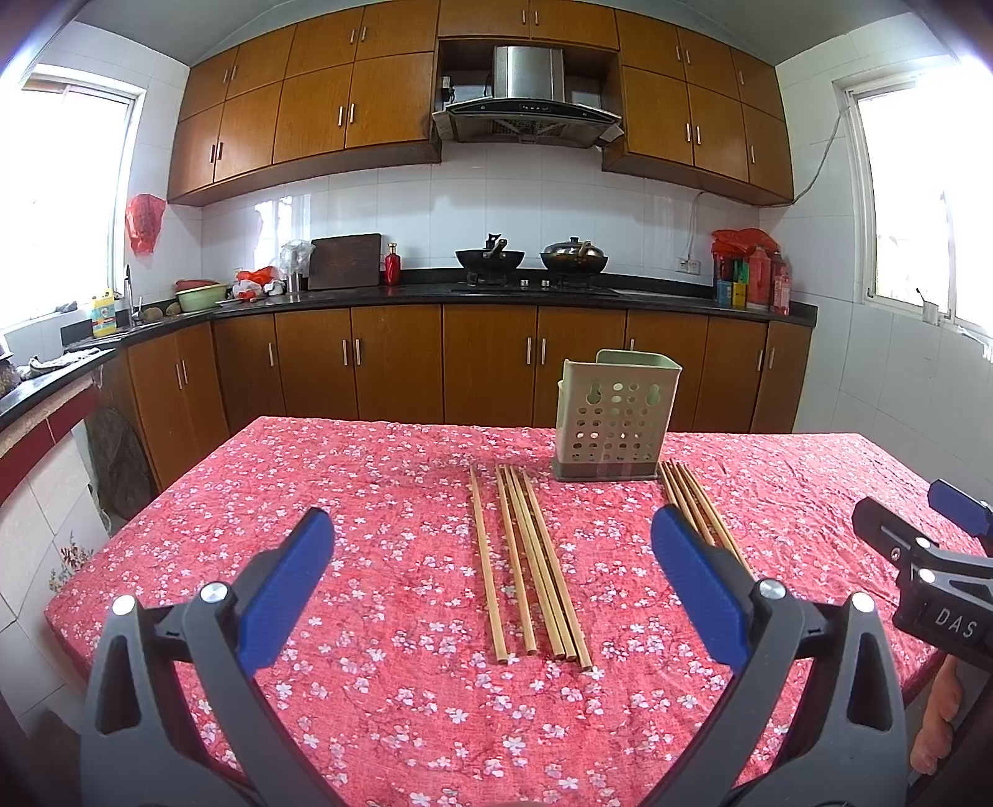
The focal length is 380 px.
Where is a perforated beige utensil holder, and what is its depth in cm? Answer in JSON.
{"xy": [615, 401], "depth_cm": 39.5}
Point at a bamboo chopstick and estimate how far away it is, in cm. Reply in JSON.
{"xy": [519, 514], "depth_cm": 36.3}
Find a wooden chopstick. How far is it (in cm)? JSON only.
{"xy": [477, 508], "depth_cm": 37.1}
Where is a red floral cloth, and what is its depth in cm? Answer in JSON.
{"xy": [388, 685], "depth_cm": 18.4}
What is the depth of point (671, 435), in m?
0.550
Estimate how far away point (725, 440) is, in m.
0.539
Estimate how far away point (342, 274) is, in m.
1.837
